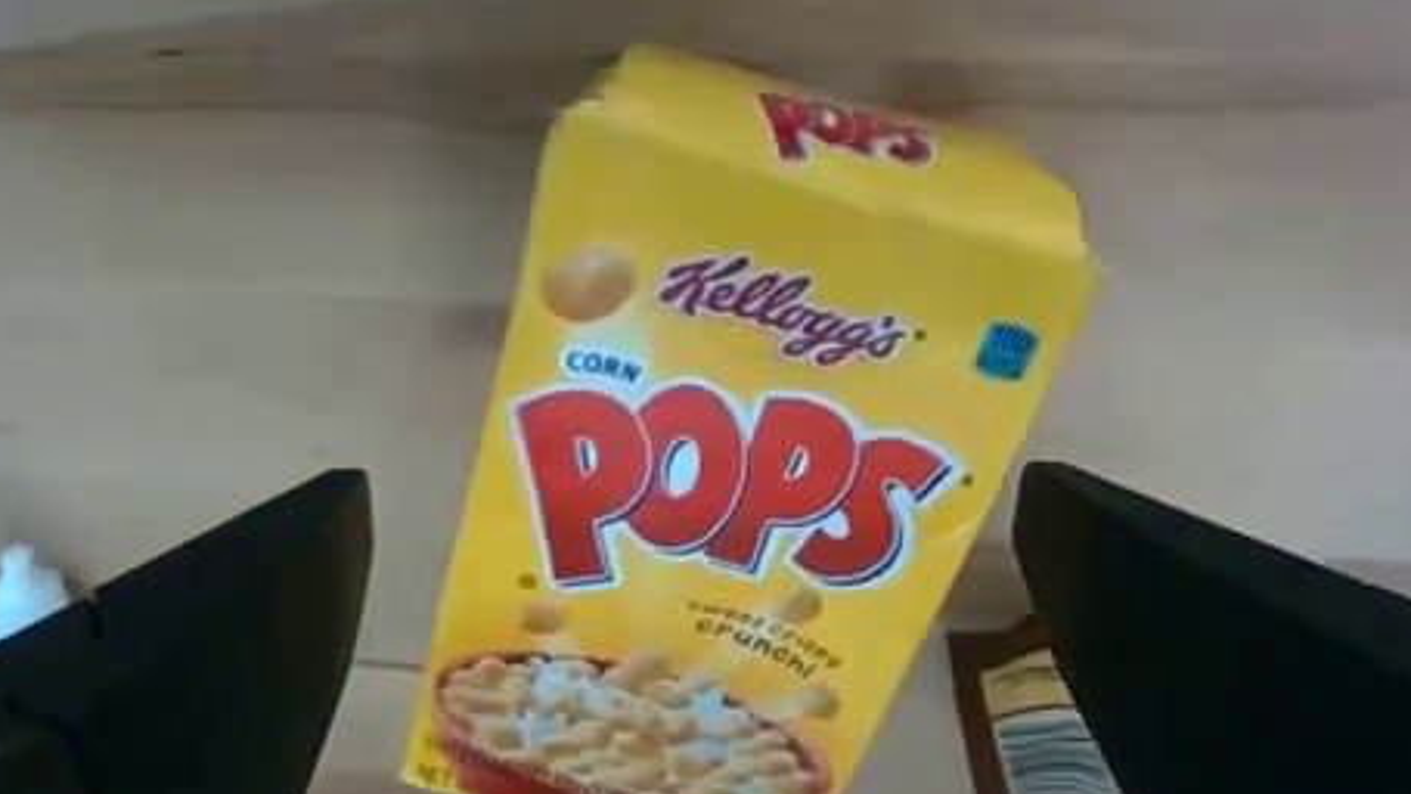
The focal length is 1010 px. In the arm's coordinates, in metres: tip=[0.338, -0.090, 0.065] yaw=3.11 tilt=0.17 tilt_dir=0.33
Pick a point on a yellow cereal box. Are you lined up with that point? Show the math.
Yellow cereal box: at (810, 277)
Where the gripper would land: (739, 385)
Offset right in the picture ≈ 0.009 m
Offset up in the picture ≈ 0.015 m
Picture right, in the arm's axes = (cos(yaw), sin(yaw)) = (cos(3.11), sin(3.11)) = (-1.000, 0.032)
Picture up, in the arm's axes = (-sin(yaw), cos(yaw)) = (-0.032, -1.000)
Move = offset right × picture right + offset up × picture up = 0.009 × (-1.000, 0.032) + 0.015 × (-0.032, -1.000) = (-0.009, -0.015) m
New position = tip + move = (0.338, -0.090) + (-0.009, -0.015) = (0.329, -0.105) m
Distance to move = √((-0.009)² + (-0.015)²) = 0.017 m
Lined up (within 0.02 m)? 0.017 < 0.02, so yes
